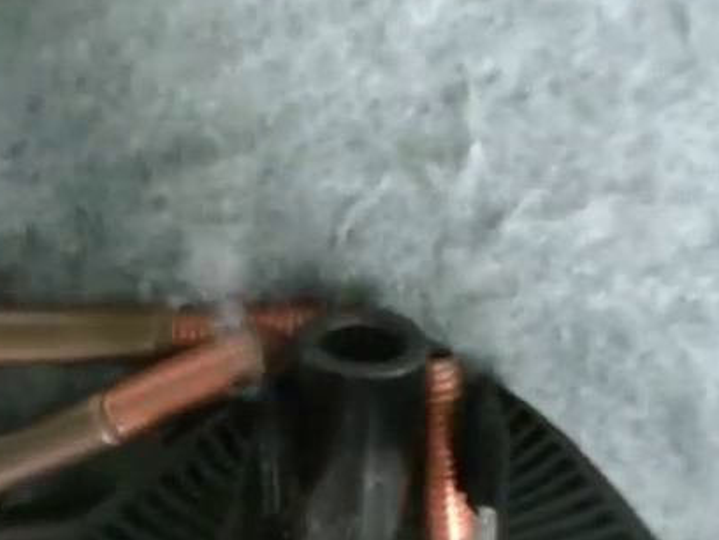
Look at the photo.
What's the depth to the threaded bolt at (447, 514), in mm? Use a full sentence.
=> The camera is separated from the threaded bolt at (447, 514) by 111 mm.
Find the depth of the black sleeve at (357, 454). Give it in mm. Use a full sentence.
=> From the viewpoint of this photo, the black sleeve at (357, 454) is 100 mm away.
I want to know how far the point at (698, 322) is from the camera. Give it in mm. Use a full sentence.
=> From the viewpoint of this photo, the point at (698, 322) is 111 mm away.
